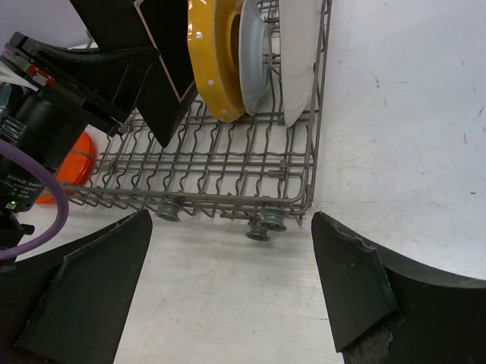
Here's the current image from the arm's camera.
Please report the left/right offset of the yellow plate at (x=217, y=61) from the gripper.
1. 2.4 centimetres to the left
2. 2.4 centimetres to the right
1.
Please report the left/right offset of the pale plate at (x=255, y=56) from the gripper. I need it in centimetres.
1.9 centimetres to the right
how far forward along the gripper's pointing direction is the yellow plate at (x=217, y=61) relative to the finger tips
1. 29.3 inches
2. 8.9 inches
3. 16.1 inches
2.
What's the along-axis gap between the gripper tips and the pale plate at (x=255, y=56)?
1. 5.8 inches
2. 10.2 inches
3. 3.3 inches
2.
